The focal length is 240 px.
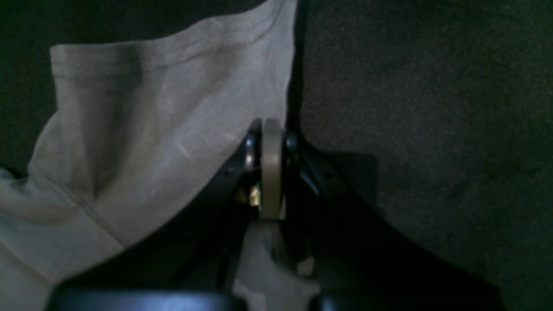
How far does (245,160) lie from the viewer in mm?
89

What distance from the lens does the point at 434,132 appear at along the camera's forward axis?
125 mm

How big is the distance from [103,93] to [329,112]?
12.6 centimetres

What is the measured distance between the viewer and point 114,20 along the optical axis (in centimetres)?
14.4

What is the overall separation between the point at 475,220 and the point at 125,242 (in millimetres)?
199

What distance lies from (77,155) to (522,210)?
24.4cm

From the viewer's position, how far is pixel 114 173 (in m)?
0.140

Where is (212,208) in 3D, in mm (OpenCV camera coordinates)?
(-19, 15, 68)

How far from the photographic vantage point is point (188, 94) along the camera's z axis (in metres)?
0.130

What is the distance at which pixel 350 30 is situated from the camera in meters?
0.127

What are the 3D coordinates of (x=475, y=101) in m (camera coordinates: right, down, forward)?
(0.103, -0.028, 0.121)

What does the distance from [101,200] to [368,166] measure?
15.9cm

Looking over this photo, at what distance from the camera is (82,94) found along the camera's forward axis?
5.05 inches

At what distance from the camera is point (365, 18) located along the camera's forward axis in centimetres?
12.6

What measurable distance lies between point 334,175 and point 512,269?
0.127 metres

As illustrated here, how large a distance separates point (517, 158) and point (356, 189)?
83 millimetres

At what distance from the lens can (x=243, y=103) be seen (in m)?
0.124

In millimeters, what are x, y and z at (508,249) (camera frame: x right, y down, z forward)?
(124, 50, 124)
